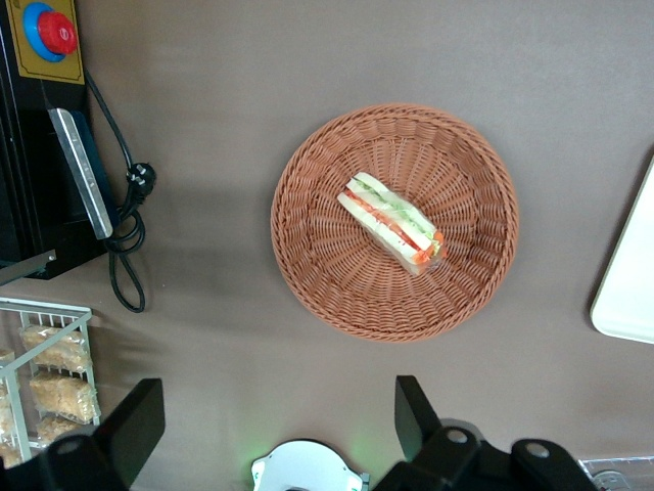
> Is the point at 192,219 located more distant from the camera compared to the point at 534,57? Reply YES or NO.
YES
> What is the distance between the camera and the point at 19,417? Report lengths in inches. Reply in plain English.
22.1 inches.
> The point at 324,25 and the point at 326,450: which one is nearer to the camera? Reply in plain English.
Closer: the point at 324,25
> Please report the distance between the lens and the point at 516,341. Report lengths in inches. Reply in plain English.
Estimated at 21.9 inches.
